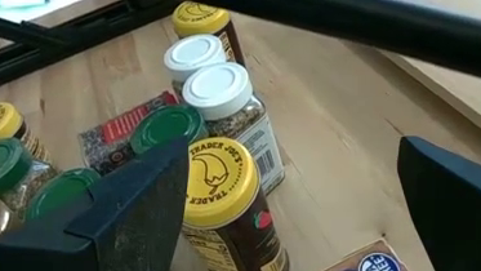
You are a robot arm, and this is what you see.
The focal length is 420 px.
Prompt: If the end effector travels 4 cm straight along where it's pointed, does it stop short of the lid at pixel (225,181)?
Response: Yes.

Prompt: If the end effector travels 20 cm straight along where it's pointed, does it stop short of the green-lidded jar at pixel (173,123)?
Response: No.

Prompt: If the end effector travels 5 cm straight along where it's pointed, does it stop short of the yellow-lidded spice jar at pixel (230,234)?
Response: Yes.

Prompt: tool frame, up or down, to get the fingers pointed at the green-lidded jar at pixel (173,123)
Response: down

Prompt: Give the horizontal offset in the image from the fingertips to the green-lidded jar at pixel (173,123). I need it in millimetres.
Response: 60 to the left

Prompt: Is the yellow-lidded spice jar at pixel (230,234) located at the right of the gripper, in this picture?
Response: No.

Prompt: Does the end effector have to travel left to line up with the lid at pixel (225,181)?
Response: Yes.

